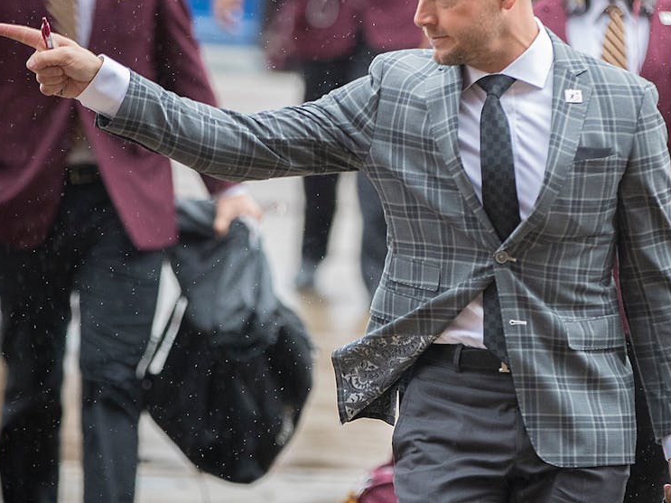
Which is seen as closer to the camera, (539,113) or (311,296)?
(539,113)

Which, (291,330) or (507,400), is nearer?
(507,400)

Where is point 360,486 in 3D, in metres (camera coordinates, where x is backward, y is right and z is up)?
(-9.79, 0.07, -0.60)

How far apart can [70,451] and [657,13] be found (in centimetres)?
445

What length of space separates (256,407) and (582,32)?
155 centimetres

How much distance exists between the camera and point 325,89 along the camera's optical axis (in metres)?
16.8

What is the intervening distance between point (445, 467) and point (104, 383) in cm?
271

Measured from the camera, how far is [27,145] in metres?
10.2

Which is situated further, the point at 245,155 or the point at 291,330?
the point at 291,330

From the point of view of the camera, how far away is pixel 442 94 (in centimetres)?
763

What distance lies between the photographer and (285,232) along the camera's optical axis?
20.9 m

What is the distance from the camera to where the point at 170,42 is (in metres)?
10.5

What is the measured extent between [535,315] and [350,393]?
0.59 meters

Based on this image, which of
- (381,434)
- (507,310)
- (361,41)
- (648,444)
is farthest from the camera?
(361,41)

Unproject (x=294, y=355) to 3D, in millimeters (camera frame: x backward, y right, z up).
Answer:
(-10568, -113, -288)

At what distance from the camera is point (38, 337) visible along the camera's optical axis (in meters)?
10.5

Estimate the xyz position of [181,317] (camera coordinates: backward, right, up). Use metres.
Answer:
(-10.65, -0.43, -0.18)

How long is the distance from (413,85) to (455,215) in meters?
0.34

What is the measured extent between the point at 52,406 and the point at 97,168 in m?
0.74

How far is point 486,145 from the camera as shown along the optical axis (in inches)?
298

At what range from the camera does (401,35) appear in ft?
53.0

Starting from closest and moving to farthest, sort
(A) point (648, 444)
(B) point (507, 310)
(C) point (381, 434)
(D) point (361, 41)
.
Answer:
(B) point (507, 310) < (A) point (648, 444) < (C) point (381, 434) < (D) point (361, 41)

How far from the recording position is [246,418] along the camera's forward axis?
1043 cm
